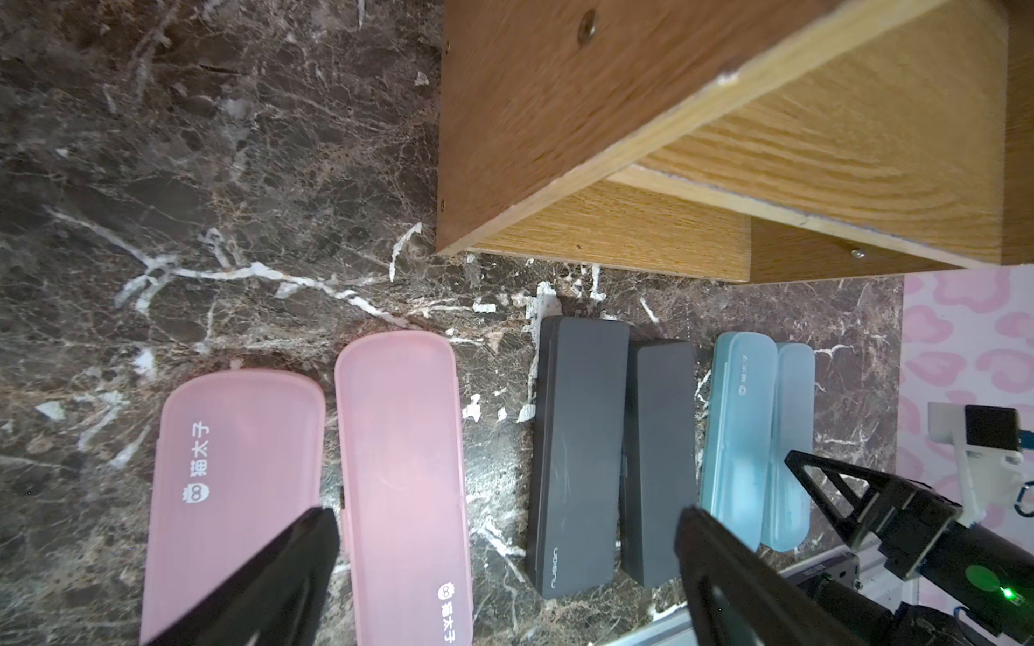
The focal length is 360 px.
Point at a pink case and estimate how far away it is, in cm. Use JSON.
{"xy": [404, 514], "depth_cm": 22.7}
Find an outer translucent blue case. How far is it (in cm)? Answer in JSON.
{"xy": [788, 510], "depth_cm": 39.3}
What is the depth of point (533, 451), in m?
0.28
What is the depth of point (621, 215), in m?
0.29
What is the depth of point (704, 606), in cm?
8.7
